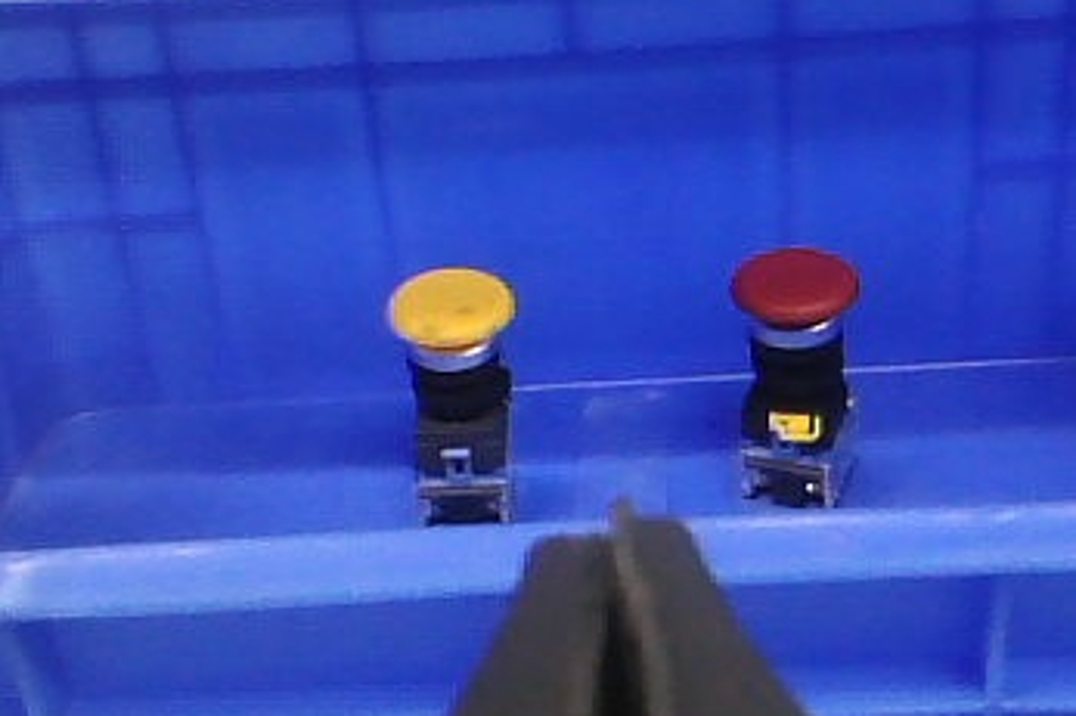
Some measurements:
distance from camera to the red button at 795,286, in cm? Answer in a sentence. The red button at 795,286 has a depth from the camera of 46.4 centimeters.
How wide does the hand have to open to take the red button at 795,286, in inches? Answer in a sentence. The physical width of the red button at 795,286 comes out to 1.5 inches.
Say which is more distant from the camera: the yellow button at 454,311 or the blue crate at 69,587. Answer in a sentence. Looking at the yellow button at 454,311 and the blue crate at 69,587, the one further back is the yellow button.
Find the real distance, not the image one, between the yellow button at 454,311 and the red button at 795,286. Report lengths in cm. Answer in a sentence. A straight line from the yellow button at 454,311 to the red button at 795,286 would be 10.4 centimeters long.
